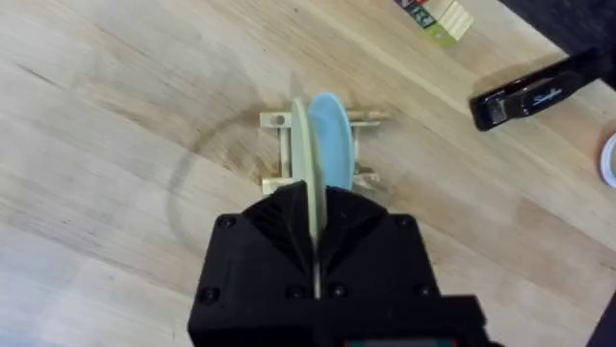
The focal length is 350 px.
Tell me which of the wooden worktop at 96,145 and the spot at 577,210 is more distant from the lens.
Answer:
the spot at 577,210
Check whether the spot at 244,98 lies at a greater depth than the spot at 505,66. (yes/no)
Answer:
no
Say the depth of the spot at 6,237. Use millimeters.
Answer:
325 mm
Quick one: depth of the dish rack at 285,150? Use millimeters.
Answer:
362 mm
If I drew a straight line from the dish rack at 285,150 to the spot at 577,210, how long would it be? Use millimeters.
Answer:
402 mm
